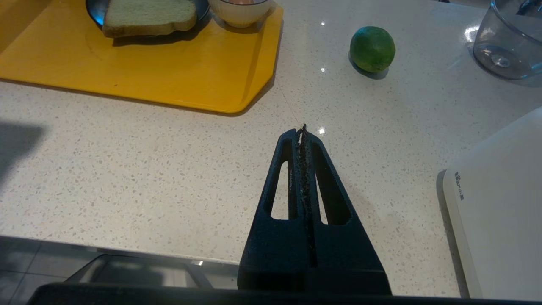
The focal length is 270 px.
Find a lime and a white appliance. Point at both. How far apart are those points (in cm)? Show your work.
Lime: at (371, 43), depth ≈ 41.1 cm
White appliance: at (492, 183), depth ≈ 26.6 cm
Difference across the image ≈ 20.5 cm
Depth difference = 41.1 − 26.6 = 14.5 cm
Straight-line distance = √(difference across the image² + depth difference²) = √(20.5² + 14.5²) = 25.1 cm
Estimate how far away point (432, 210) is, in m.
0.34
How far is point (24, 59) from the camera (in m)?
0.39
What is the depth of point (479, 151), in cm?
28.8
